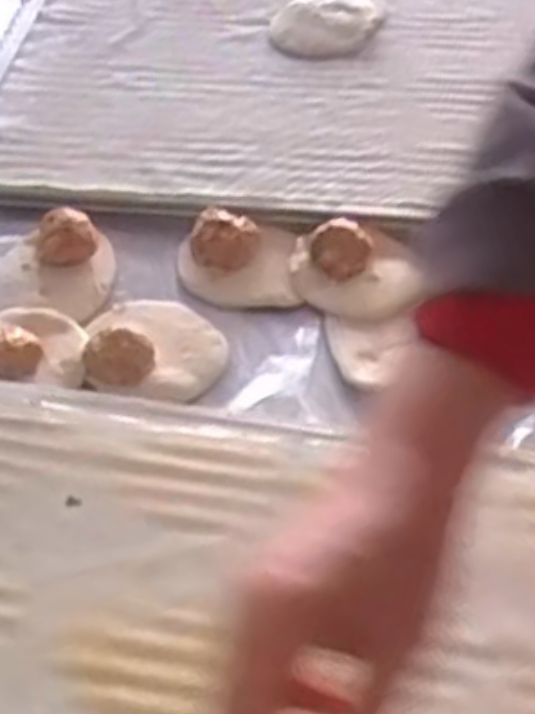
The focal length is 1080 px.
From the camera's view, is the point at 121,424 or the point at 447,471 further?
the point at 121,424

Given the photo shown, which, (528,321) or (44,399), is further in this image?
(44,399)

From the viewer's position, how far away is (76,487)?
1.855 ft

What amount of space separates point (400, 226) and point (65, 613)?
0.38m

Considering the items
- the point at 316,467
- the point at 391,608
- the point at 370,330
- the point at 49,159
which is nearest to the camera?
the point at 391,608

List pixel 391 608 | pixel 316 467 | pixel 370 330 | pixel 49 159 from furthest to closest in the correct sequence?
pixel 49 159, pixel 370 330, pixel 316 467, pixel 391 608

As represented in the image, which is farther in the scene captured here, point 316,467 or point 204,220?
point 204,220

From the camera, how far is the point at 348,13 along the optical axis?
0.93 m

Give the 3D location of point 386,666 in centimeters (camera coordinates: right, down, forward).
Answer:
(4.2, 10.9, 39.5)

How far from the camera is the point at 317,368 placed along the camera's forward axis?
691 mm

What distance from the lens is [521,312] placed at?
1.367 ft

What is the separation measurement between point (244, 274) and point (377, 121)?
0.20 m

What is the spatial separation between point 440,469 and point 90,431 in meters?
0.24

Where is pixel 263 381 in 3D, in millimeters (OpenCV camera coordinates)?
(-2, 15, 687)

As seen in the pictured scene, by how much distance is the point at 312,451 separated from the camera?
580mm

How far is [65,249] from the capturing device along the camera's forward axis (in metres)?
0.74

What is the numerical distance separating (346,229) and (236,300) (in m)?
0.09

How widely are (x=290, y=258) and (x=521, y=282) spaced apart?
0.34 m

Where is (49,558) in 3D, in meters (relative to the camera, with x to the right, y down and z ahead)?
(-0.107, 0.098, 0.538)

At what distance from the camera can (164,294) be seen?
2.408 feet

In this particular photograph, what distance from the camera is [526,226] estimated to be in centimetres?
41.1

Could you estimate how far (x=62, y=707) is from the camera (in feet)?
1.59

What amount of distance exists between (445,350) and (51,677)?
0.23 meters
